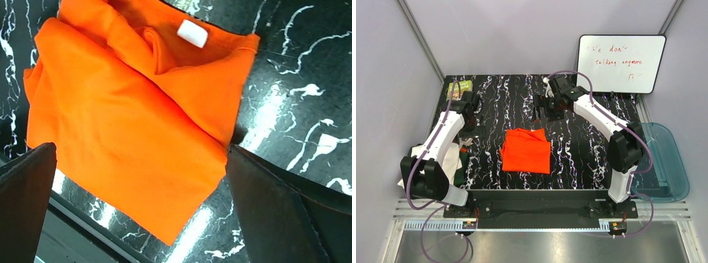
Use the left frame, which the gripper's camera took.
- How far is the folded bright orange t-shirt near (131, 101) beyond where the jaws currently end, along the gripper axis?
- around 0.10 meters
